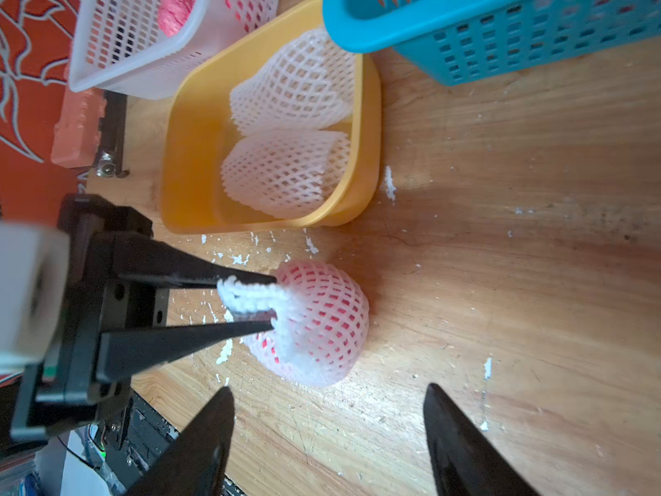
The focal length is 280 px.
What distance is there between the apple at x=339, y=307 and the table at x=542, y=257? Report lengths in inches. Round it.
Roughly 5 inches.

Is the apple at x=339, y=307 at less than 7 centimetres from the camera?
No.

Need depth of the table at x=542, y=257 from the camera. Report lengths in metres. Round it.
Roughly 0.17 metres.

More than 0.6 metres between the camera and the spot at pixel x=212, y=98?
No.

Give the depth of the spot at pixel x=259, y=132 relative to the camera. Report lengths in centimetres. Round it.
Roughly 26 centimetres.

